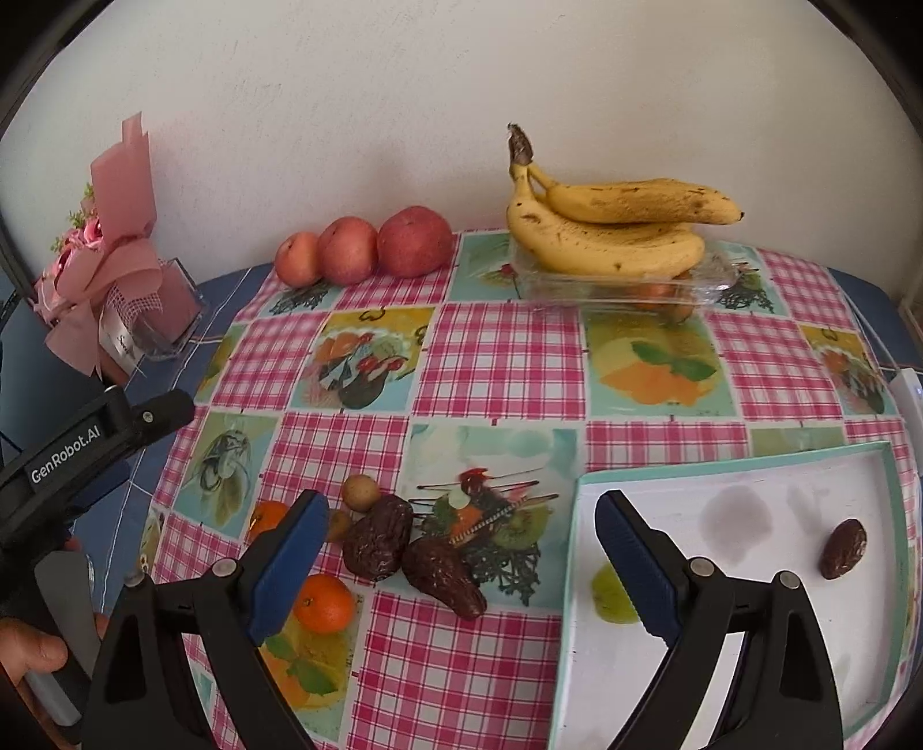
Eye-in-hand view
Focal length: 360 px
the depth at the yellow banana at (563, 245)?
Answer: 22.7 cm
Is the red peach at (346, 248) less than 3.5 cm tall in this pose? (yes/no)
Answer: no
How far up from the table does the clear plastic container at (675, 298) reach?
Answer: 5.1 cm
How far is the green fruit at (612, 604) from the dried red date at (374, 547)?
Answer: 13.0 cm
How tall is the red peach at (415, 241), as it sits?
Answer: 5.3 cm
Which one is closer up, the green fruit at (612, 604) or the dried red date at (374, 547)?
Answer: the green fruit
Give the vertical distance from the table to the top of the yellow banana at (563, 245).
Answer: 8.4 cm
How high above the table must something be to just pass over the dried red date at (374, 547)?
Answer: 2.9 cm
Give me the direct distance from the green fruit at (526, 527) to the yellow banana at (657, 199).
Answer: 25.9 cm
